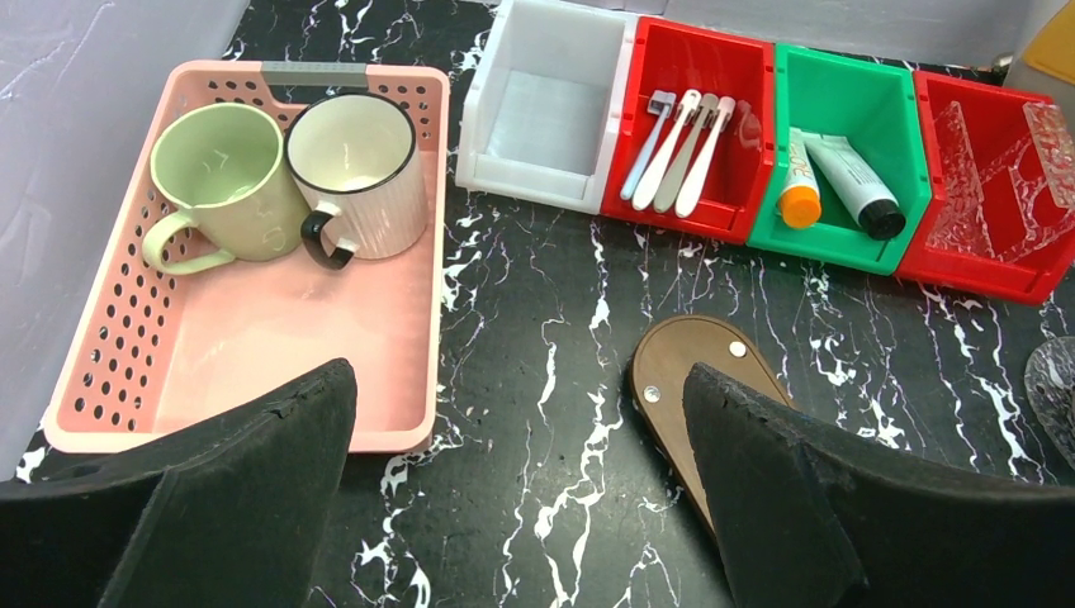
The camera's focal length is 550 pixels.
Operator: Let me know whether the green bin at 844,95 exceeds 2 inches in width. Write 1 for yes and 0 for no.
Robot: 1
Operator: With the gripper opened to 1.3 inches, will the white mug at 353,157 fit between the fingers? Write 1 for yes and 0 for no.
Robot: 0
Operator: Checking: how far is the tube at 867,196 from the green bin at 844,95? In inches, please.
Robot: 4.9
